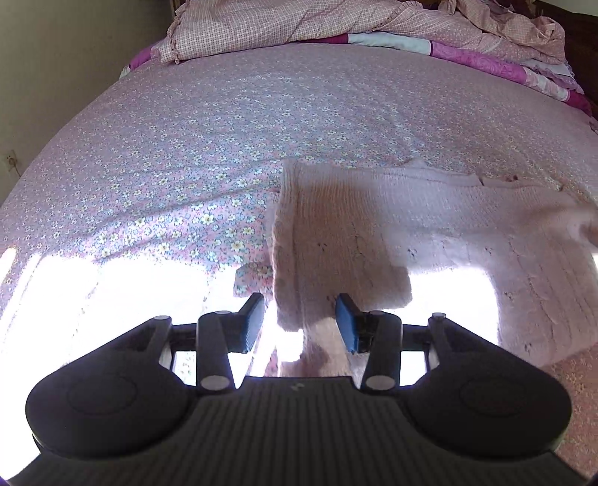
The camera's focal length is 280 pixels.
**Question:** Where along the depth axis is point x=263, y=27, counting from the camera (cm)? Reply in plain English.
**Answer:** That's 61.1 centimetres.

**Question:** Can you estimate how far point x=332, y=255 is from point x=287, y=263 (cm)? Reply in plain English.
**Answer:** About 3.6 centimetres, straight-line.

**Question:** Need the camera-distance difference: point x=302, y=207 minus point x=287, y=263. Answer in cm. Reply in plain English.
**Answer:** 4.5 centimetres farther.

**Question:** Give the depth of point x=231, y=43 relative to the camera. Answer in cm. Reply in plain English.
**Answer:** Close to 61.3 centimetres.

